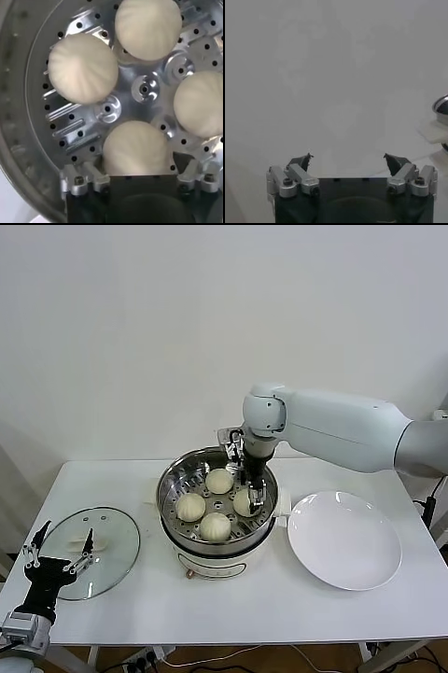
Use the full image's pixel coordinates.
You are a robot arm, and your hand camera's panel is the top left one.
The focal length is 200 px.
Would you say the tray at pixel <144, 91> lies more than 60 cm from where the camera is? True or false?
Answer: false
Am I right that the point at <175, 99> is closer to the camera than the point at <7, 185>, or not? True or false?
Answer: true
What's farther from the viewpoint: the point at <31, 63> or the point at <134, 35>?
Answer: the point at <31, 63>
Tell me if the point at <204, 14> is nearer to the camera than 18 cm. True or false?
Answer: false
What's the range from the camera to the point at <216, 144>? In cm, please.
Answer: approx. 23.6 cm
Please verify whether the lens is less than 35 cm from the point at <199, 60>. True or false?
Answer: true
